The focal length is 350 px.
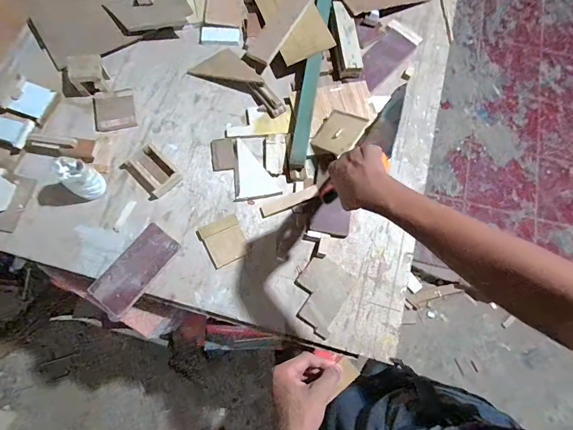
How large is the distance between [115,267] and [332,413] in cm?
52.5

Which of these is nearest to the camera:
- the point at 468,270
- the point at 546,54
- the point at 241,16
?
the point at 468,270

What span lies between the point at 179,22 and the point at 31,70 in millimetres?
388

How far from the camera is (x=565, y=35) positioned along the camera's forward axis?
70.27 inches

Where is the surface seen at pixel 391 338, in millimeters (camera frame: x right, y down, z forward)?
(228, 268, 747)

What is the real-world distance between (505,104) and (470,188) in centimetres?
50.1

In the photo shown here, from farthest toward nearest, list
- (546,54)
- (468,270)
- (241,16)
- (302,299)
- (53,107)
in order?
(546,54)
(241,16)
(53,107)
(302,299)
(468,270)

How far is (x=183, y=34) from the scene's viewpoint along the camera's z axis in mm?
928

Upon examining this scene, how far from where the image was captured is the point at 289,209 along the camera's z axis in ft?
2.654

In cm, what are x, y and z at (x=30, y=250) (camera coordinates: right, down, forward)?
(-58.1, 8.1, 78.3)

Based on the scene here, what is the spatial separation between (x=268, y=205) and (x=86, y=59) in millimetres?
562

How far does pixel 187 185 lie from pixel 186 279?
22.2 cm

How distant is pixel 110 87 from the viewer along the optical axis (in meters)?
0.874

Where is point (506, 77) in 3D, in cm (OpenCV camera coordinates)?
(108.2, -67.6, 170.1)

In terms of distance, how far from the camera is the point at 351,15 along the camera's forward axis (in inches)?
36.45

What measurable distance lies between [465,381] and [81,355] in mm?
1537

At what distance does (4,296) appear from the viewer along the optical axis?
142.4 cm

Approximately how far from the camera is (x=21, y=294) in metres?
1.433

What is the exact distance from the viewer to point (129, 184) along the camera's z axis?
0.816 m

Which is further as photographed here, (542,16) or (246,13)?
(542,16)

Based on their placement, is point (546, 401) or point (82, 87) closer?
point (82, 87)

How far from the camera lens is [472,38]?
1.779m

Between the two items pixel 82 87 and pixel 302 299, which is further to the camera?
pixel 82 87
